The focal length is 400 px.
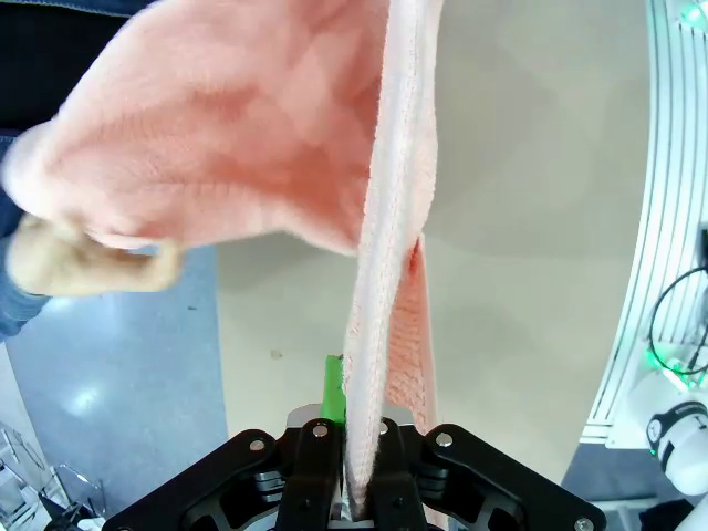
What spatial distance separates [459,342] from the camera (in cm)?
53.2

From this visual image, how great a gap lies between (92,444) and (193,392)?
128.6 cm

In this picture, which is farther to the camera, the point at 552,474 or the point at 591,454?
the point at 591,454

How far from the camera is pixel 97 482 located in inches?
93.50

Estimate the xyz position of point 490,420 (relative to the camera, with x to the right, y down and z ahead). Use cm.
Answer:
(20.7, 22.4, 55.2)

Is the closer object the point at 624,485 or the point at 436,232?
the point at 436,232

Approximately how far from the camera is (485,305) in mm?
512

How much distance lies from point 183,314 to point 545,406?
1592 mm

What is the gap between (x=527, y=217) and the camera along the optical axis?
0.471 m

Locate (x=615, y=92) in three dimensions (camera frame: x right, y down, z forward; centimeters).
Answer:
(33.6, -22.9, 40.0)

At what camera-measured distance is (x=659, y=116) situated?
496 mm

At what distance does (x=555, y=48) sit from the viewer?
406 mm

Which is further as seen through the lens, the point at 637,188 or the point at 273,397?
the point at 273,397

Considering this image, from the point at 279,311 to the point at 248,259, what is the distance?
0.089 meters

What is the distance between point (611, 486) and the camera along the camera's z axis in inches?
60.70

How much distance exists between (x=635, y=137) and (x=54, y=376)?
3.105m

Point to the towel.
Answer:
(382, 221)

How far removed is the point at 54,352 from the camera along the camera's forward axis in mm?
2081
